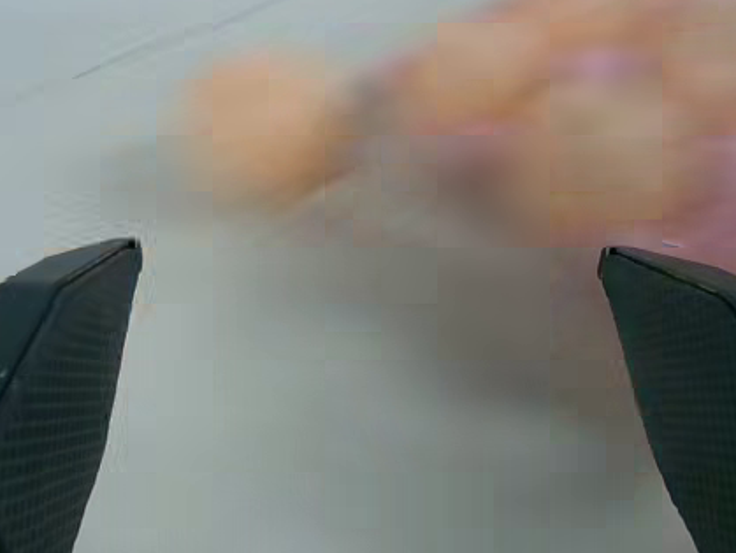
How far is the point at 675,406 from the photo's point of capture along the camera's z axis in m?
0.086

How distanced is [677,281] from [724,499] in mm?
24

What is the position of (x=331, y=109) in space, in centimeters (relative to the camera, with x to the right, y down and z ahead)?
(-1.0, -4.6, 19.3)

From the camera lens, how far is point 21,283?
0.073m

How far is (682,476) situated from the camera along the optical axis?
3.34 inches

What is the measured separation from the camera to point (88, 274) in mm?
79

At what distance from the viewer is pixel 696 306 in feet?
0.264

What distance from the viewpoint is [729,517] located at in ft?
0.250

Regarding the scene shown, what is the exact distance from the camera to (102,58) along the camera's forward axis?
24.4 centimetres

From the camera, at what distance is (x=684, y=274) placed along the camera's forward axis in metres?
0.084

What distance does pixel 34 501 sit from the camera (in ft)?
0.219

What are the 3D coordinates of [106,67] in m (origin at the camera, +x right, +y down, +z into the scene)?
(-0.092, -0.074, 0.241)

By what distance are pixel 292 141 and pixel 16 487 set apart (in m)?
0.137

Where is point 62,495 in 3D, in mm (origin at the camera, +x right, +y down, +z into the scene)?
(-31, 23, 73)
